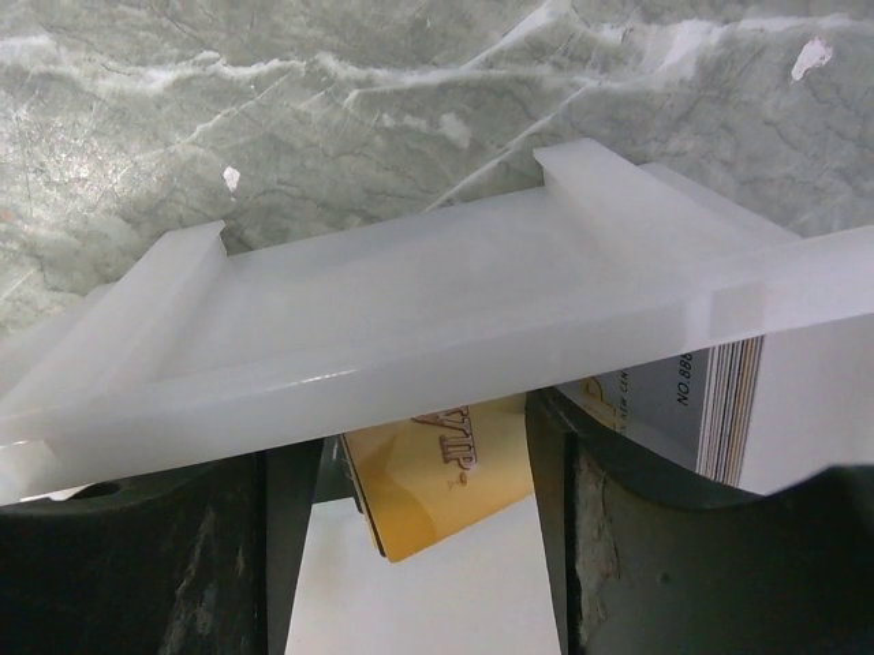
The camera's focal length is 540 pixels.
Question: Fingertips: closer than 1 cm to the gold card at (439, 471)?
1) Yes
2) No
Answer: 2

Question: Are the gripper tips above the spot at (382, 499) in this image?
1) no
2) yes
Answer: 2

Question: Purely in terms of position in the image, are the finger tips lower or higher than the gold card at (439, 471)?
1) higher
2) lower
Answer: 1

